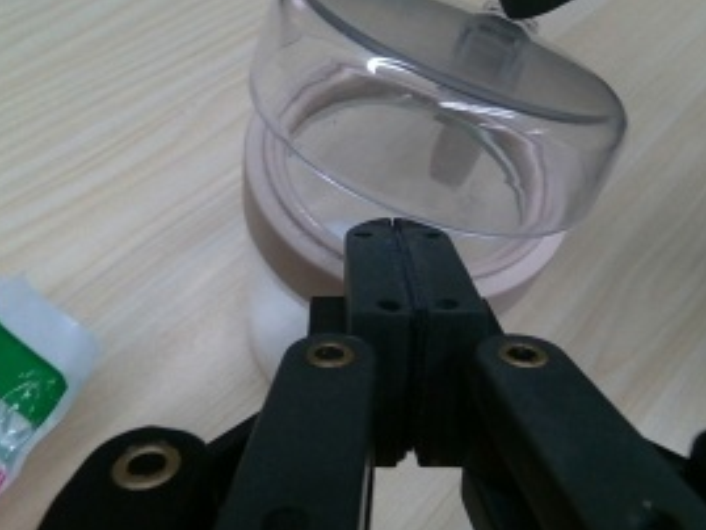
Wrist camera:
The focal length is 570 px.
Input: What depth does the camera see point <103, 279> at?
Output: ~21.1 centimeters.
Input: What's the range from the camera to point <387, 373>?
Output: ~8.5 centimeters.
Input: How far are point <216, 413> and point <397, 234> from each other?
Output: ~10.9 centimeters.
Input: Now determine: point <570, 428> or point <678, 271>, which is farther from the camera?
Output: Point <678, 271>.
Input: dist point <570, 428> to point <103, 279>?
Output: ~18.9 centimeters.
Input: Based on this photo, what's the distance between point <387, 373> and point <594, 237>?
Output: ~20.0 centimeters.
